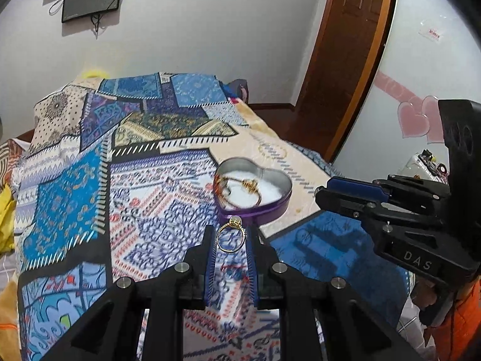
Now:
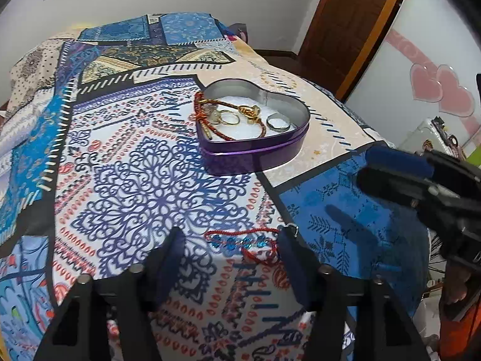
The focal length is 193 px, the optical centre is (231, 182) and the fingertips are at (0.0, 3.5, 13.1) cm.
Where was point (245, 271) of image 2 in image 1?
[247, 290]
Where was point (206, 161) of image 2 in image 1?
[221, 221]
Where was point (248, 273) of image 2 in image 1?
[249, 291]
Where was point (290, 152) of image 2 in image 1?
[279, 212]
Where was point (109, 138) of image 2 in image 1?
[146, 198]
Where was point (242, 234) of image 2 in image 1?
[245, 267]
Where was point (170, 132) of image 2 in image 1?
[192, 197]
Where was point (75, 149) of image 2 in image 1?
[119, 203]
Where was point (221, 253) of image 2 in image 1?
[232, 279]
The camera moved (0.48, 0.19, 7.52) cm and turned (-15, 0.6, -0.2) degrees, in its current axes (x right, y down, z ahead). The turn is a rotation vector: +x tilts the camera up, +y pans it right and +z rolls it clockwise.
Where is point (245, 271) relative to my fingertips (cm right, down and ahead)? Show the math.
Match in image 1: (247, 290)
Lens distortion: too large to triangulate
Estimated depth: about 11.3 cm
Right of the camera: about 0.8 cm
Down from the camera: about 5.7 cm
Offset = (right, down, depth) - fingertips = (0.8, 5.7, 11.3) - (0.0, 3.5, 13.1) = (0.8, 2.2, -1.8) cm
If I closed now, would that point be between the fingertips? maybe
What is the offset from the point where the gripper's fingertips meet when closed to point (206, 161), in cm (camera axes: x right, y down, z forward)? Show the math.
Match in image 1: (221, 221)
Lens distortion: small
Without the rotation = (221, 221) rotated by (15, -0.6, 0.2) degrees = (219, 170)
Parallax in x = 219 - 206 = 13 px
Pixels from centre = 219 - 231 = -12 px
Depth = (focal length * move right - pixels from centre * move ahead) / parallax = (193 * 0.48 - (-12) * 7.52) / 13 = (92.64 - (-90.24)) / 13 = 182.88 / 13 = 14.1 cm
Right of the camera = (x - centre x) * depth / focal length = (206 - 231) * 14.1 / 193 = -1.8 cm
Down from the camera = (y - centre y) * depth / focal length = (161 - 182) * 14.1 / 193 = -1.5 cm
Offset = (right, down, depth) - fingertips = (-1.8, -1.5, 14.1) - (0.0, 3.5, 13.1) = (-1.8, -5.0, 1.0) cm
If I closed now, would that point be between the fingertips? no
